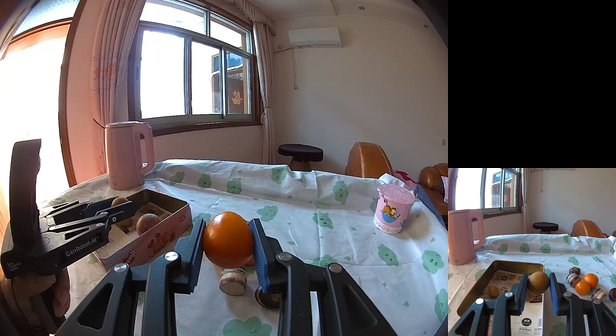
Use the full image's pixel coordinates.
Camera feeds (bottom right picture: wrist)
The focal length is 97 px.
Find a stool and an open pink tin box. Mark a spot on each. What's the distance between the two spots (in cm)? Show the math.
Stool: at (545, 226), depth ~ 203.6 cm
Open pink tin box: at (517, 264), depth ~ 27.0 cm
Difference across the image ~ 59.5 cm
Depth difference = 203.6 - 27.0 = 176.6 cm
Straight-line distance = sqrt(difference across the image**2 + depth difference**2) = sqrt(59.5**2 + 176.6**2) = 186.4 cm
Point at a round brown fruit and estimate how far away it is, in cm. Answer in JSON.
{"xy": [538, 284], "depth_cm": 10.2}
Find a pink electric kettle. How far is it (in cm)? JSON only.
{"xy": [461, 238], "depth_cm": 28.5}
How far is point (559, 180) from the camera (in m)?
2.00
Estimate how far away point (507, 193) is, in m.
1.79
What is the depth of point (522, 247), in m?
0.42
